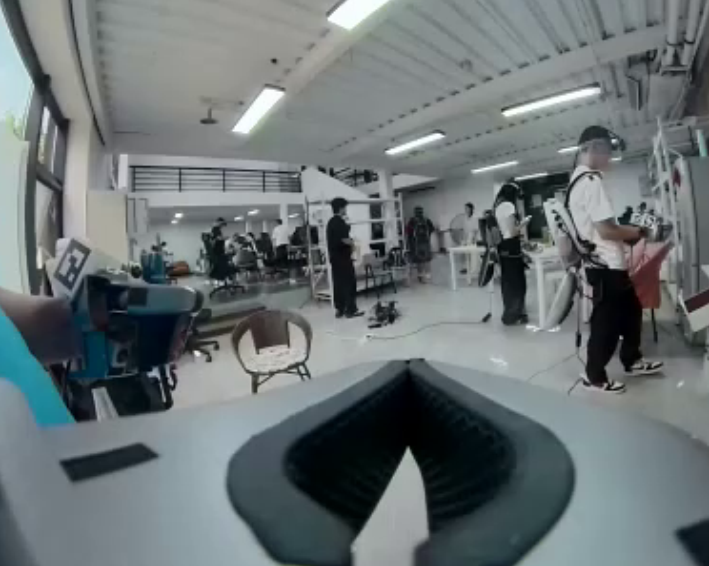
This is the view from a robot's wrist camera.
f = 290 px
Query: is the surface at 279,35 further away than 3 m from cam
Yes or no?
Result: no
Query: Camera-to-surface at 153,328 range (metres)?
Result: 0.30
Query: Looking at this photo, would you say the surface at 637,275 is nearer to the camera than the surface at 185,176? Yes or no?
Result: yes
